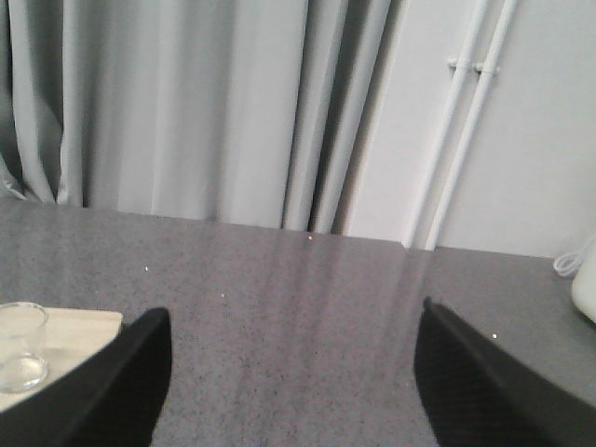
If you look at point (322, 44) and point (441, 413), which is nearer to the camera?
point (441, 413)

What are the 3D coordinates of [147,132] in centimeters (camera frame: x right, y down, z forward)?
(-25.9, -13.6, 77.3)

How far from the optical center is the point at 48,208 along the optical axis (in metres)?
0.756

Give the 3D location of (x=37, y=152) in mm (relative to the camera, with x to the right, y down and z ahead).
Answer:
(-417, -97, 728)

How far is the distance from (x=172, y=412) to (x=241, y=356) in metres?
0.103

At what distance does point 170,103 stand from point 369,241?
1.413 feet

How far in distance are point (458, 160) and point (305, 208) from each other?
11.42 inches

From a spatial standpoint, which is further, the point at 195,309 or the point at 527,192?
the point at 527,192

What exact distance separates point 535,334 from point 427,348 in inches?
25.55

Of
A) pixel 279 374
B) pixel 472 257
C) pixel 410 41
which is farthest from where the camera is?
pixel 472 257

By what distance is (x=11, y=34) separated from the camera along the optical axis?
65.8cm

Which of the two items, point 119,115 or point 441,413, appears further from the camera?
point 119,115

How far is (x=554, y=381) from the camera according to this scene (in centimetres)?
56.6

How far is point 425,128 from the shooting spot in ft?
2.684

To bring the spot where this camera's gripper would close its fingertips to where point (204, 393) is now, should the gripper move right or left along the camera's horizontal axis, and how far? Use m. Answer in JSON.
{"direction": "left", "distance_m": 0.095}

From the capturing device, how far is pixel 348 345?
0.558 metres

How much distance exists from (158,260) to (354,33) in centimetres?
48.3

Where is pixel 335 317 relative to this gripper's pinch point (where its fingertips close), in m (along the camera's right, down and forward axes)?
(0.045, 0.107, 0.493)

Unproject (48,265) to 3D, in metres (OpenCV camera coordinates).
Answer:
(-0.330, 0.068, 0.602)

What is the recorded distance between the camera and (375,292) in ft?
2.264

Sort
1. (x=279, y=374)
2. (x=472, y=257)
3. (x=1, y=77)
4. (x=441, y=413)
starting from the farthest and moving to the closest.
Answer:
(x=472, y=257) → (x=1, y=77) → (x=279, y=374) → (x=441, y=413)

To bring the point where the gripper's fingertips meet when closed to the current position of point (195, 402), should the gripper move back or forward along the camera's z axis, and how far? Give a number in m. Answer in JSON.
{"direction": "forward", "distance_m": 0.316}

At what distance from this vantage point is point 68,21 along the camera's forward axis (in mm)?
665

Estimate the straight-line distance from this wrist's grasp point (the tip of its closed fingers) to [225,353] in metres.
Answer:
0.416

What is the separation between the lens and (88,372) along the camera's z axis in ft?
0.268

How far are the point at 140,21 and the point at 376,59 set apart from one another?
0.390 meters

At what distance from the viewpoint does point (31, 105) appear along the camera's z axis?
0.694 meters
